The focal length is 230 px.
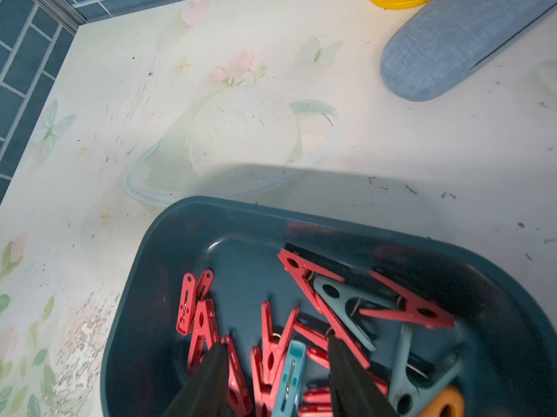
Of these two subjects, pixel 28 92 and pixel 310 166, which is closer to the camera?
pixel 310 166

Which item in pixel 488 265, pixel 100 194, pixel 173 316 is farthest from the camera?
pixel 100 194

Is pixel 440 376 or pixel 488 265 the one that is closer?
pixel 488 265

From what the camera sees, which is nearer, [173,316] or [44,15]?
[173,316]

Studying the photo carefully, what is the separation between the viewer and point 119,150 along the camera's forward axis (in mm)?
337

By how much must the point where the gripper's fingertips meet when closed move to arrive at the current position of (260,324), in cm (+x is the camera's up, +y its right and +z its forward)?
(-4.1, -1.3, 10.7)

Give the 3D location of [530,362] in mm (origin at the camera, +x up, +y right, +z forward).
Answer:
(-66, 115, 109)

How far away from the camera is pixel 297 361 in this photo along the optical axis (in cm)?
17.2

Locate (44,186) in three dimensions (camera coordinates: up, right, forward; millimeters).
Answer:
(34, -389, 378)

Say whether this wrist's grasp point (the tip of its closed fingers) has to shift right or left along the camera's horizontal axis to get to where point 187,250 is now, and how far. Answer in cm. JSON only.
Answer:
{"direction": "left", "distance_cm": 8.2}

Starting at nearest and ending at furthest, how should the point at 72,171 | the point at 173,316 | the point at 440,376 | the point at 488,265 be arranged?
the point at 488,265 → the point at 440,376 → the point at 173,316 → the point at 72,171

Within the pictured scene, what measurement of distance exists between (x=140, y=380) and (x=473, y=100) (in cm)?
34.0

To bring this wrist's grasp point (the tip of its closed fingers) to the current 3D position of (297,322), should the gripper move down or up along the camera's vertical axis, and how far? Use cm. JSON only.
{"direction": "down", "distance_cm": 3.2}

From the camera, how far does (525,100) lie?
0.186 metres

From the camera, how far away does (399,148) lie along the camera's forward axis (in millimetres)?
207

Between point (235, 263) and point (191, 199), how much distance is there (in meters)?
0.076

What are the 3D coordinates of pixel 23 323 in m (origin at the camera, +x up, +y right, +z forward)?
(-0.146, -0.349, 0.304)

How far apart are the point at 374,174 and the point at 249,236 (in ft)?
0.403

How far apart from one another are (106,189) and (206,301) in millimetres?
232

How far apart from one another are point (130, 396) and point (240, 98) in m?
0.286

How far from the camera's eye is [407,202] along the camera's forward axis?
193 millimetres

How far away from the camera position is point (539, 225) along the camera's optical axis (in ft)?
0.534

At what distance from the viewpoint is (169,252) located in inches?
7.88

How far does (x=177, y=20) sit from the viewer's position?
1.238ft

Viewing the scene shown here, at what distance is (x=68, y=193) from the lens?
0.350 m

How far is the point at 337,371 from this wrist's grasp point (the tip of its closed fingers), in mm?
27

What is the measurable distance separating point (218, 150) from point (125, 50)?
0.302 m
